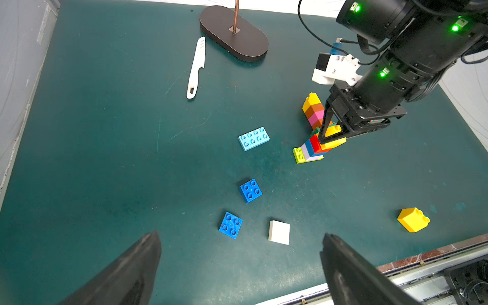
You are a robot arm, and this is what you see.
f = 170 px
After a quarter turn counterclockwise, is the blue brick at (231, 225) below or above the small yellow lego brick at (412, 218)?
below
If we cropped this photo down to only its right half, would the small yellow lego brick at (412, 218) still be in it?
yes
